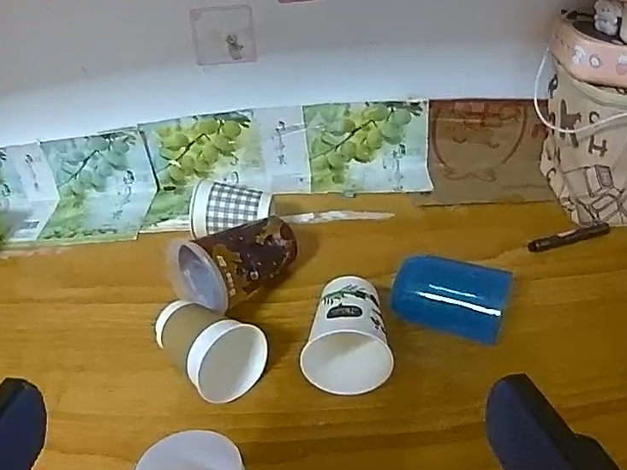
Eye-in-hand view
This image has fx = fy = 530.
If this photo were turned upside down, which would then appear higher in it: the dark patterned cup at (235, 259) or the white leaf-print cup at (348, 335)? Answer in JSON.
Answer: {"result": "the white leaf-print cup"}
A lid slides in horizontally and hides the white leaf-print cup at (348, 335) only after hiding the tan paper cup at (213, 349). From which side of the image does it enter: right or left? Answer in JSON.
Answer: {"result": "left"}
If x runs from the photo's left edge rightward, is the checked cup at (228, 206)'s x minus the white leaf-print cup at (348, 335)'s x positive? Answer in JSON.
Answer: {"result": "no"}
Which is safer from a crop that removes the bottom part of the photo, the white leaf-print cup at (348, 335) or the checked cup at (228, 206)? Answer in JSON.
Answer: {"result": "the checked cup"}
